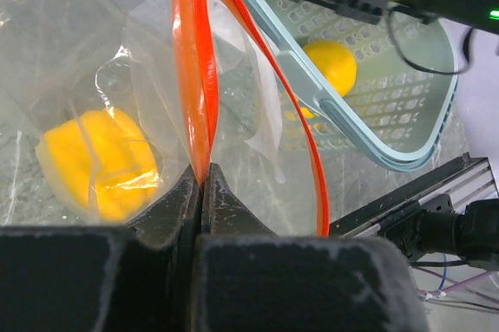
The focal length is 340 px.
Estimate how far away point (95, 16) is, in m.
0.350
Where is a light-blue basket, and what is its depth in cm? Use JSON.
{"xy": [391, 117], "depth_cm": 40.5}
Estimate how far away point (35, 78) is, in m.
0.313
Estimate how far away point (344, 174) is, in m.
0.494
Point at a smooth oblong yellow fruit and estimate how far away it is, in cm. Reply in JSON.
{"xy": [96, 153], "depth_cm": 27.1}
